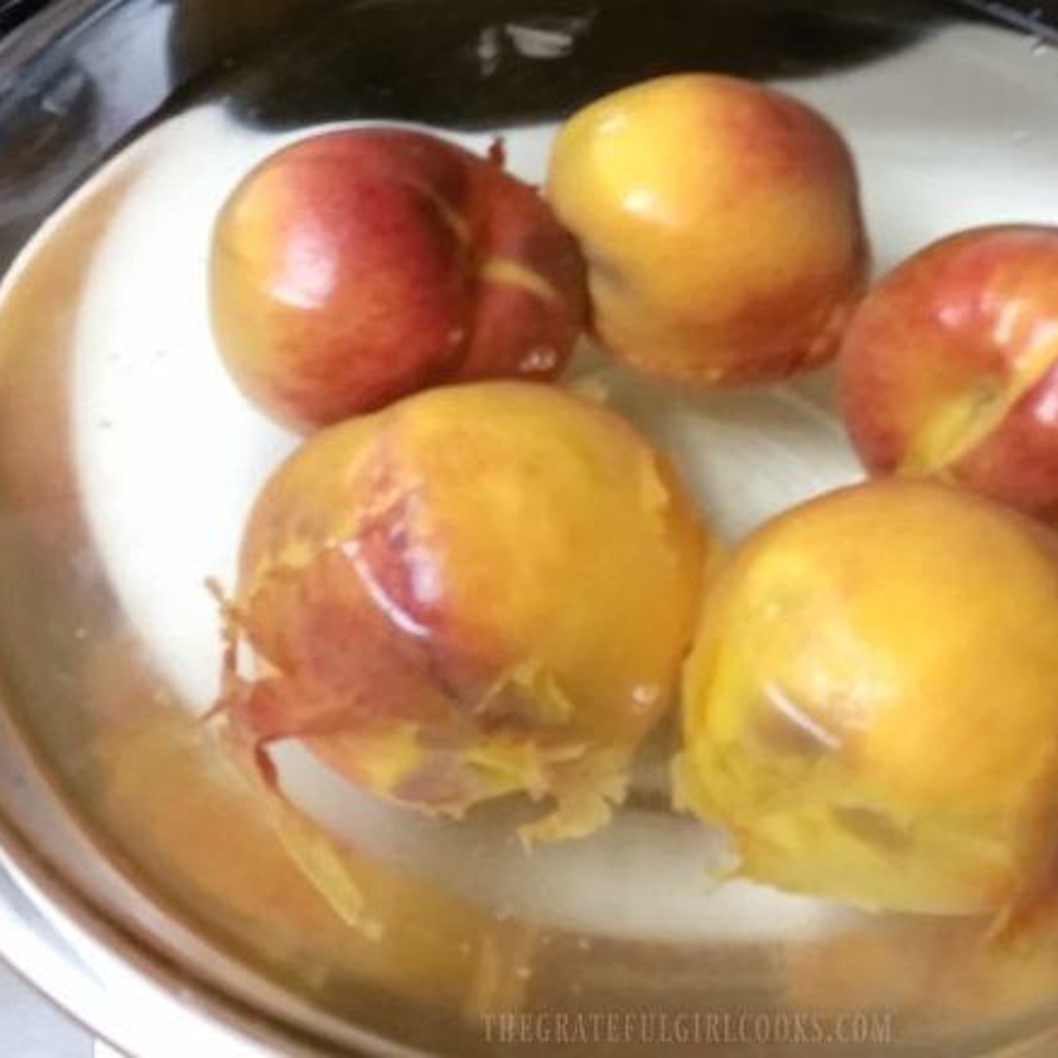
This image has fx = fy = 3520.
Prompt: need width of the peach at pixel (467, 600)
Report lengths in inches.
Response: Approx. 2.9 in

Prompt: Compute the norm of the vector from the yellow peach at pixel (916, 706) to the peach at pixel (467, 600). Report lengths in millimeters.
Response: Approx. 68 mm

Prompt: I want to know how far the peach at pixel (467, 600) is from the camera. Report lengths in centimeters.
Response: Approx. 51.9 cm

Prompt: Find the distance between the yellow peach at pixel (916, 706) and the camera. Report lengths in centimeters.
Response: Approx. 50.6 cm

